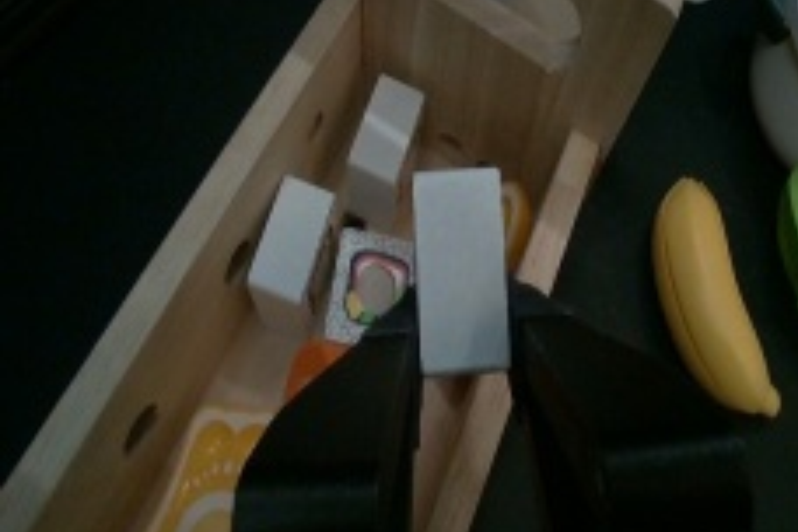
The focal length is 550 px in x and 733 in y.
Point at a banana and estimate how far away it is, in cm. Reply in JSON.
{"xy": [708, 295], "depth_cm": 23.9}
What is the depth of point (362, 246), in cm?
20.9
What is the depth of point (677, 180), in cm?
29.1
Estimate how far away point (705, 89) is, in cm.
31.4
